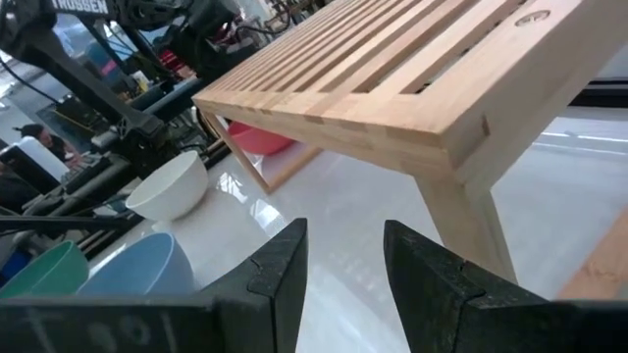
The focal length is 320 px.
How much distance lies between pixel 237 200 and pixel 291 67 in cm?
33.9

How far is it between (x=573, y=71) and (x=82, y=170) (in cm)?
136.2

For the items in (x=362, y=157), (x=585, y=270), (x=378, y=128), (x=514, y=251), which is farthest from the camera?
(x=514, y=251)

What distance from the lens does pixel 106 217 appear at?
2.214 feet

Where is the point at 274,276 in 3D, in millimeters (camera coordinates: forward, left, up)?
(66, 9, -20)

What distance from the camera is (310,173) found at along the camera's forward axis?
47.4 cm

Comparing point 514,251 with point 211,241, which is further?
point 211,241

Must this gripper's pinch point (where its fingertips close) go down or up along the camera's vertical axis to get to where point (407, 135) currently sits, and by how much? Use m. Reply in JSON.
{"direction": "up", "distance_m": 0.030}

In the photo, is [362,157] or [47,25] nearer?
[362,157]

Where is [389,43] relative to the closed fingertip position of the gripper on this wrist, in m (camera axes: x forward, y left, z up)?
(0.053, -0.026, 0.087)

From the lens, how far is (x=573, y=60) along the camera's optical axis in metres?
0.094

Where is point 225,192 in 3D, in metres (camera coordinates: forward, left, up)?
(0.575, 0.167, -0.026)

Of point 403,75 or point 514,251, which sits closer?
point 403,75

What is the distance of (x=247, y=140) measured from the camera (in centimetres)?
55.8

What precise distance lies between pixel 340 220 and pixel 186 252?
0.845 ft

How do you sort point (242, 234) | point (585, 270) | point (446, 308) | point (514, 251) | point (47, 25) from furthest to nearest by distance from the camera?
point (47, 25) → point (242, 234) → point (514, 251) → point (585, 270) → point (446, 308)

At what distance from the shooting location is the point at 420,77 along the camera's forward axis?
0.106 m

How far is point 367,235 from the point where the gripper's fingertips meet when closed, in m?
0.214

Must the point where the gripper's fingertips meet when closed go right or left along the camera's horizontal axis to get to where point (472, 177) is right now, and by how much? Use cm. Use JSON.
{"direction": "right", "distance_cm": 3.0}

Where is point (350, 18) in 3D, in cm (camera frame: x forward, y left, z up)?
(25.8, -2.7, 13.1)

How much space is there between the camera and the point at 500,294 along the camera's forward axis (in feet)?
0.192

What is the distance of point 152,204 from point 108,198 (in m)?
0.684

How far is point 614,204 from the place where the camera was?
0.726 ft

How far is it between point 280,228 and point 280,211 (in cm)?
3.9

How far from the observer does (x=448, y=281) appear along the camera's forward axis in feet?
0.210

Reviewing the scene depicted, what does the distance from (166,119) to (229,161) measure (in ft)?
1.698

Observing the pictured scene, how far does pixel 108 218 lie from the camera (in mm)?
675
